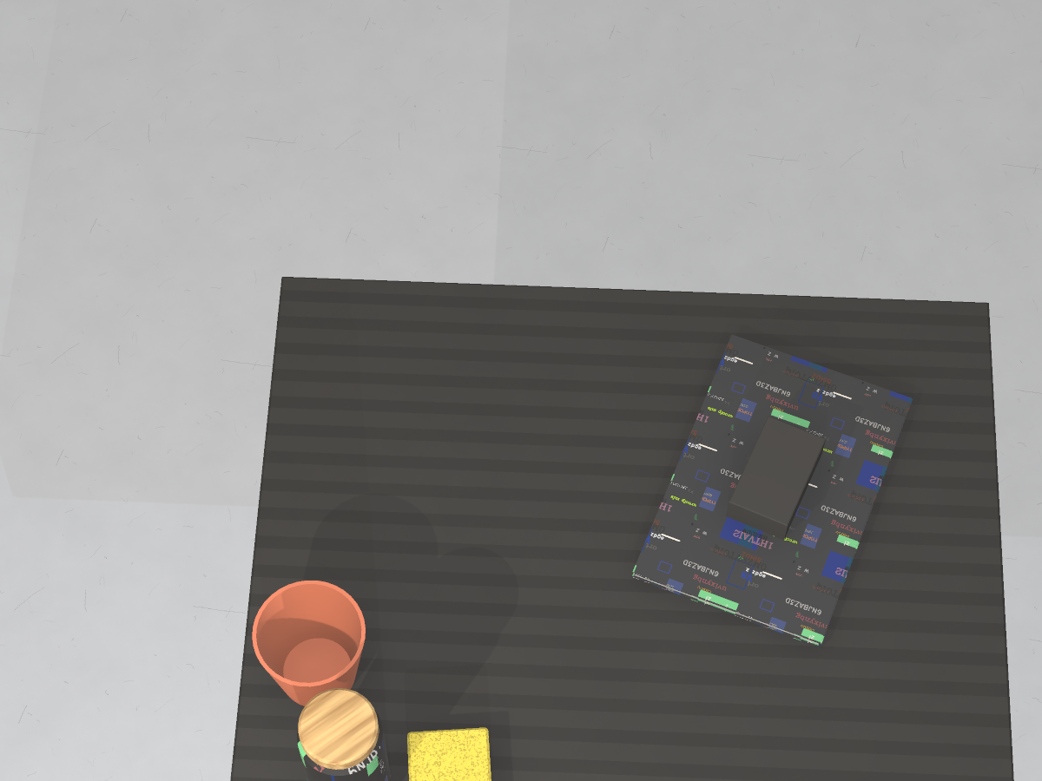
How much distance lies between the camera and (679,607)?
6.025 feet

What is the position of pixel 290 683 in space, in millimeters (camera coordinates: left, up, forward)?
(169, -215, 1720)

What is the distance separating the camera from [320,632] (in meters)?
1.814

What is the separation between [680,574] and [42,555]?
1.000m

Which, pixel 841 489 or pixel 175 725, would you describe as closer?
pixel 841 489

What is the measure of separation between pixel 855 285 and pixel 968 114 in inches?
11.12

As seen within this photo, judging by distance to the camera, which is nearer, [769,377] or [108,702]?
[769,377]

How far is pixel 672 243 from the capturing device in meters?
2.773

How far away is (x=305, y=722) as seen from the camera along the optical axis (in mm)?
1648

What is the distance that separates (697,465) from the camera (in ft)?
6.173

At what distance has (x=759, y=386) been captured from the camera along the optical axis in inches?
75.32

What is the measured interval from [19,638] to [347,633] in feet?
2.856

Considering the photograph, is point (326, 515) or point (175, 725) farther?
point (175, 725)

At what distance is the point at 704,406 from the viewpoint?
1.905m

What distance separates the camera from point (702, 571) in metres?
1.840

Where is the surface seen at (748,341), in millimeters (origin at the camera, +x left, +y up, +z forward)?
(-187, 40, 1932)

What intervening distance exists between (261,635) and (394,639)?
0.395 ft
